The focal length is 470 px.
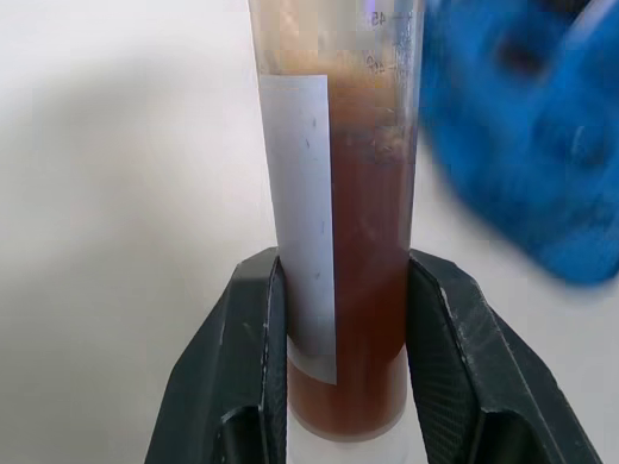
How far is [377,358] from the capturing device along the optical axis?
0.090m

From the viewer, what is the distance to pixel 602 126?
16.1cm

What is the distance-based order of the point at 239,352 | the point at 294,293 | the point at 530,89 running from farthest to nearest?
the point at 530,89 > the point at 294,293 > the point at 239,352

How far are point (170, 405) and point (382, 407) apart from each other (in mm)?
49

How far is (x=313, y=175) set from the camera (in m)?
0.075

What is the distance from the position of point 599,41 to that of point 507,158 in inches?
2.25

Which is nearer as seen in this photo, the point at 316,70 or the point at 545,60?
the point at 316,70

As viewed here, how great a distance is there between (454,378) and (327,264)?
0.027 meters

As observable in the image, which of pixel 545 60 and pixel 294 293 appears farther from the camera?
pixel 545 60

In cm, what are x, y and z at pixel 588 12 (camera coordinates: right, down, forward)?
(9.9, -7.8, 16.7)

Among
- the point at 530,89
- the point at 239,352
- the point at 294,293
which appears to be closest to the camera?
the point at 239,352

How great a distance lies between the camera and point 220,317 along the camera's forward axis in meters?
0.073

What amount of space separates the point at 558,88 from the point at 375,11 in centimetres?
12.5

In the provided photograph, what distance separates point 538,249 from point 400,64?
0.136 meters

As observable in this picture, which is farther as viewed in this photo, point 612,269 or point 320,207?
point 612,269

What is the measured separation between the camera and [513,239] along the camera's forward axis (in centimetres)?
18.4

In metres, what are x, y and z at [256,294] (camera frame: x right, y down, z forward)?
(-0.009, 0.010, 0.077)

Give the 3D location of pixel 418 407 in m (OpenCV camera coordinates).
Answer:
(0.019, 0.032, 0.086)

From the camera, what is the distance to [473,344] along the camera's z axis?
0.067 m

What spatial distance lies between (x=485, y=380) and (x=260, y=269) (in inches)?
1.63

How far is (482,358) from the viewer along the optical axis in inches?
2.56

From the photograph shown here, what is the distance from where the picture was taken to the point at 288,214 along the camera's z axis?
81 millimetres

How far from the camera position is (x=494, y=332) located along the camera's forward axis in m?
0.069
